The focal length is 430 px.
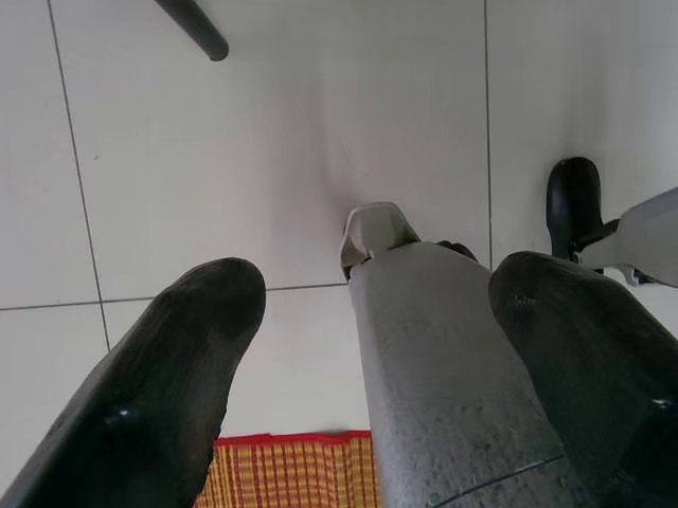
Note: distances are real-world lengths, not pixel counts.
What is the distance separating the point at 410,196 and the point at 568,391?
0.544m

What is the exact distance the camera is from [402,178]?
603 mm

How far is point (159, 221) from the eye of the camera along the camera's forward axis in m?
0.617

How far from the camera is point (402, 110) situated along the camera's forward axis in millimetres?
592

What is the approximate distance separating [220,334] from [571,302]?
63mm

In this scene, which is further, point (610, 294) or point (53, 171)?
point (53, 171)

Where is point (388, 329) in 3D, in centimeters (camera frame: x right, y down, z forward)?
(1.6, 2.6, 15.0)

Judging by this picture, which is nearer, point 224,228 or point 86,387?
point 86,387

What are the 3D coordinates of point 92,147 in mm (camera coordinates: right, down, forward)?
(-355, -151, 606)

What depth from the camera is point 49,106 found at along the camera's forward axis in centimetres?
59.8

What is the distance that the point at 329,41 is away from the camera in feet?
1.907

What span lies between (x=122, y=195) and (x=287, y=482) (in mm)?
498

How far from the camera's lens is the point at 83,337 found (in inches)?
25.18

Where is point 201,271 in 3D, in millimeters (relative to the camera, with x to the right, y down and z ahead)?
(-29, 4, 87)

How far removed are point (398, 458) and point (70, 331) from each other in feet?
2.252

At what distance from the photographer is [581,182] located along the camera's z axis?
0.571 metres

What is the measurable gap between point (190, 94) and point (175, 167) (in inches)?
4.04

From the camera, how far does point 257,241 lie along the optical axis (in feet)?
2.022

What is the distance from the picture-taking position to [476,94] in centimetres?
58.8

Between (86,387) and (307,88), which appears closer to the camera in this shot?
(86,387)

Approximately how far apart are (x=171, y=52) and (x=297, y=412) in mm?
545
